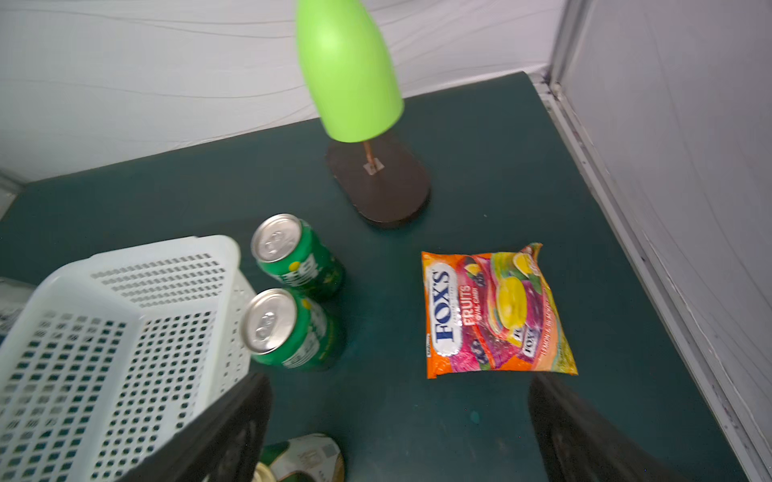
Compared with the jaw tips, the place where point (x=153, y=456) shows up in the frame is lower.
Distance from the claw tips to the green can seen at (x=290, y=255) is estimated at 22 cm.
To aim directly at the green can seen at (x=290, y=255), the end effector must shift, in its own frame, down.
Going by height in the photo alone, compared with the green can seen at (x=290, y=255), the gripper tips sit lower.
